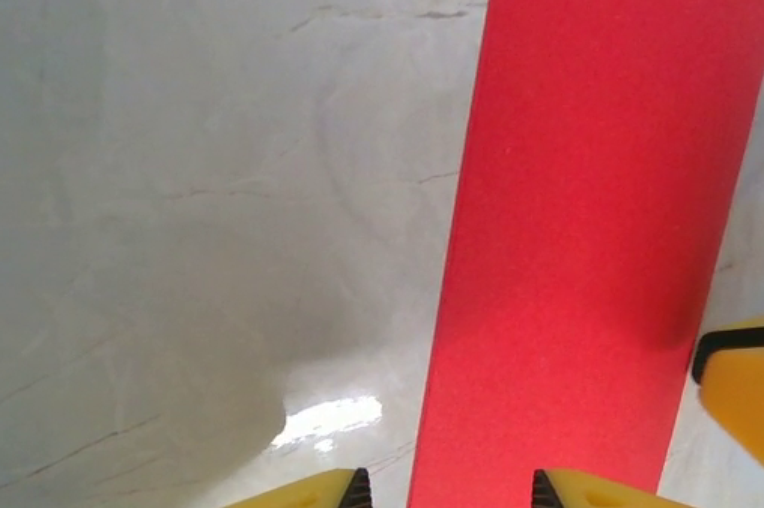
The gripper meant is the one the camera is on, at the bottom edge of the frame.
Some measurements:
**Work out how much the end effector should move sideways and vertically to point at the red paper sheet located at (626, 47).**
Right: 3.9 centimetres / up: 6.1 centimetres

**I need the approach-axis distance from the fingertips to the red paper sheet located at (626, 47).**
Around 6.8 centimetres

